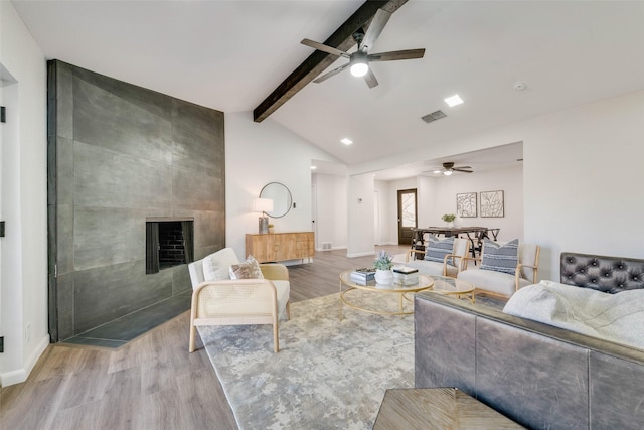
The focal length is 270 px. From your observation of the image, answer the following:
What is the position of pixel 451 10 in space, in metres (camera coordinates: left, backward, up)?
(-1.24, -2.56, 1.96)

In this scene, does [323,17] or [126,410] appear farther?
[323,17]

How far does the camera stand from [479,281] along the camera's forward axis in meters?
3.32

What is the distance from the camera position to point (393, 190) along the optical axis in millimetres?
9711

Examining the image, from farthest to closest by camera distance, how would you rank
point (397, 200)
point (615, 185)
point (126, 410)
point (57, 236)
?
point (397, 200) > point (615, 185) > point (57, 236) > point (126, 410)

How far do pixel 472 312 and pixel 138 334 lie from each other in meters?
2.92

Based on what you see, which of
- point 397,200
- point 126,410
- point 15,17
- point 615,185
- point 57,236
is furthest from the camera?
point 397,200

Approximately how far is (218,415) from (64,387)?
1.18 meters

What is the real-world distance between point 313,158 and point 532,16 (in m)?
4.42

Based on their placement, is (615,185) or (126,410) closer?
(126,410)

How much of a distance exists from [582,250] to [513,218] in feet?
14.7

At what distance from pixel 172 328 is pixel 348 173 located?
5.38 meters

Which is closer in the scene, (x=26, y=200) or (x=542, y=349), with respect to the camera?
(x=542, y=349)

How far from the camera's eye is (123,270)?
120 inches

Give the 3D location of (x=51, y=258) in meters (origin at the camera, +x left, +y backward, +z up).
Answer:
(2.43, -2.41, -0.39)

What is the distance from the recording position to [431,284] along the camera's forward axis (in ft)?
8.73

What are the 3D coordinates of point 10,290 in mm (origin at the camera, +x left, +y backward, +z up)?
(2156, -1854, -522)

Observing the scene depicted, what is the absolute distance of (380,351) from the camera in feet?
7.27

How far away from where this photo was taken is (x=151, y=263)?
11.4 feet

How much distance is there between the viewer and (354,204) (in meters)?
7.14

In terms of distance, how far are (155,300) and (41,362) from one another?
1363 millimetres

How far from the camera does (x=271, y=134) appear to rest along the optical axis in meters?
5.60

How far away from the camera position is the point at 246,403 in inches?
64.6
